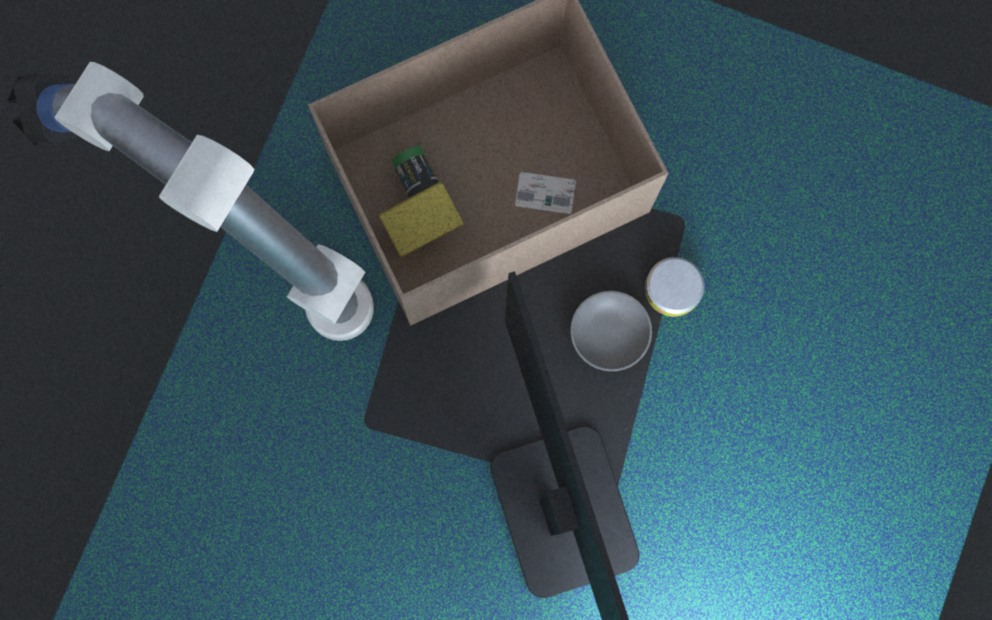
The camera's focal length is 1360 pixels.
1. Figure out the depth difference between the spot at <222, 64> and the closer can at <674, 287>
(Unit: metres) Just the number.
0.80
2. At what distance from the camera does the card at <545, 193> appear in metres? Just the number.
2.06
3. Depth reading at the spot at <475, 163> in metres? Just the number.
2.07
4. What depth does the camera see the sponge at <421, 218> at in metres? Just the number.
1.97
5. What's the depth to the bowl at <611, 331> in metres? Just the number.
2.03
